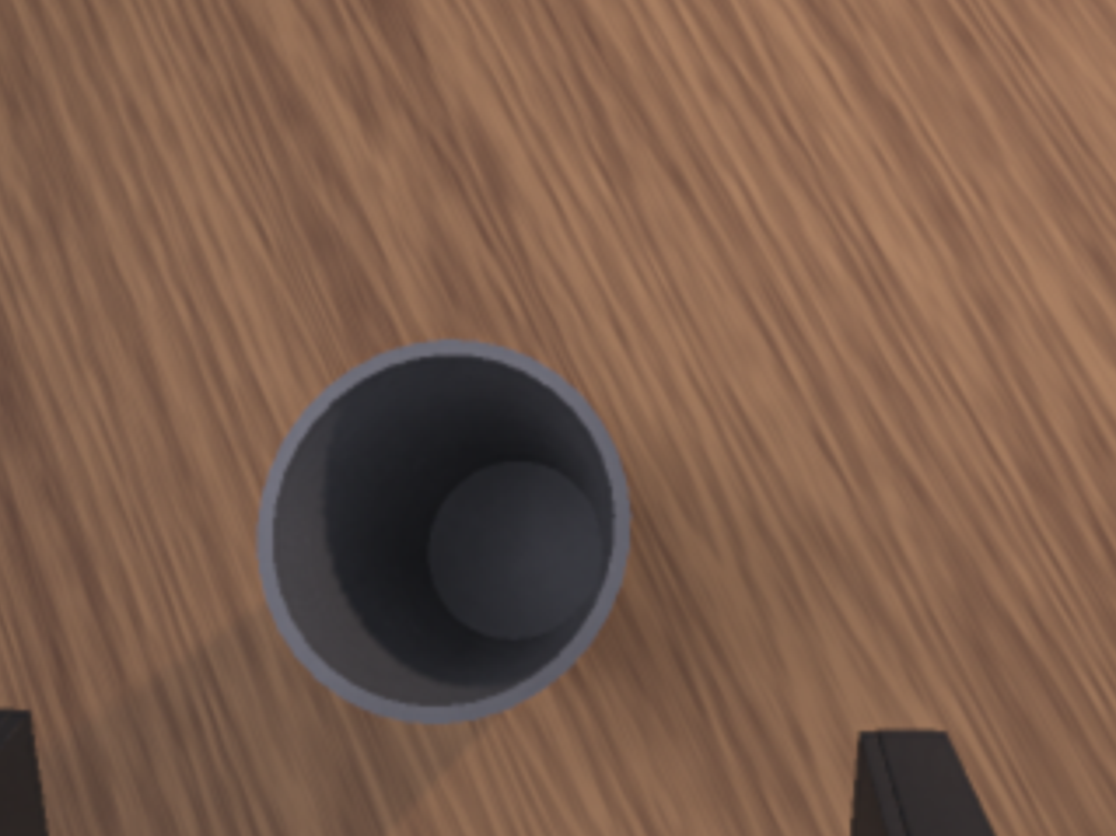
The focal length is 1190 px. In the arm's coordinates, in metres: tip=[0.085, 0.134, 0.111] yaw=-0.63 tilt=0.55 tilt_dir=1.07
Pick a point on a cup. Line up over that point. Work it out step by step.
Cup: pixel (442, 533)
Spot straight below the gripper: (617, 695)
Gap right in the picture ≈ -0.046 m
Gap up in the picture ≈ 0.039 m
Picture right, in the arm's axes = (cos(yaw), sin(yaw)) = (cos(-0.63), sin(-0.63)) = (0.808, -0.589)
Picture up, in the arm's axes = (-sin(yaw), cos(yaw)) = (0.589, 0.808)
Move = gap right × picture right + gap up × picture up = -0.046 × (0.808, -0.589) + 0.039 × (0.589, 0.808) = (-0.014, 0.059) m
Target = tip + move = (0.085, 0.134) + (-0.014, 0.059) = (0.071, 0.193) m
Length of the move = √((-0.014)² + 0.059²) = 0.061 m
Lined up already (within 0.02 m)? 0.061 ≥ 0.02, so no
